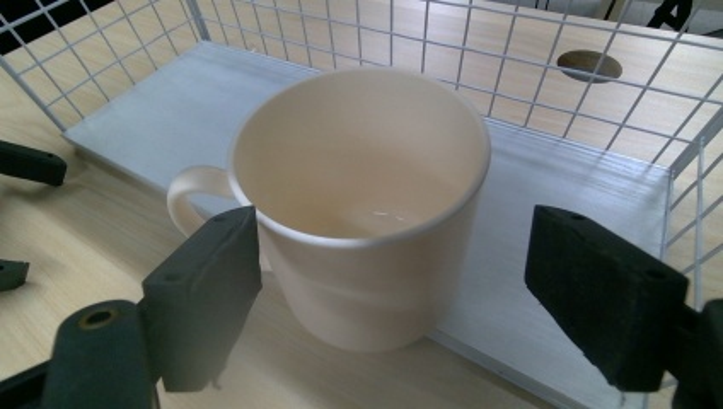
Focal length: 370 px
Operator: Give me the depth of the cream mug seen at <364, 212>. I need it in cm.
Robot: Close to 19.4 centimeters.
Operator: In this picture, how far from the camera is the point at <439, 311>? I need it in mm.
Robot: About 155 millimeters.
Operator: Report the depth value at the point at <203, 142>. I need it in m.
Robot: The depth is 0.262 meters.
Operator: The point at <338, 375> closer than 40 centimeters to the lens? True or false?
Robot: true
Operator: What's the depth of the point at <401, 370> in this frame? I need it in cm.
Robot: The camera is 17.4 centimeters from the point at <401, 370>.
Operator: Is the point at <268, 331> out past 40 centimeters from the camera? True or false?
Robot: false
